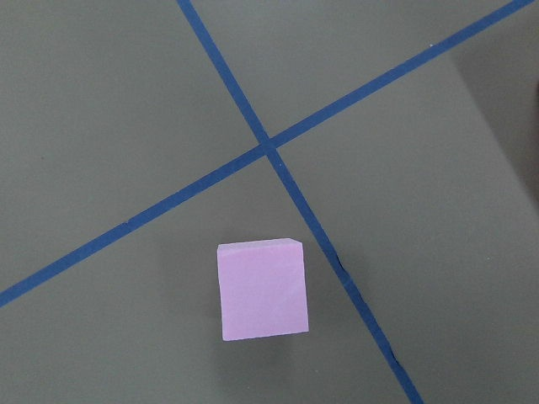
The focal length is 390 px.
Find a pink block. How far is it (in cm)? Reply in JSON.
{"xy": [261, 273], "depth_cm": 25.1}
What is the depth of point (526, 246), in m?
0.357
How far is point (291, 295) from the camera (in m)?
0.252
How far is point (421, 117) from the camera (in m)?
0.350
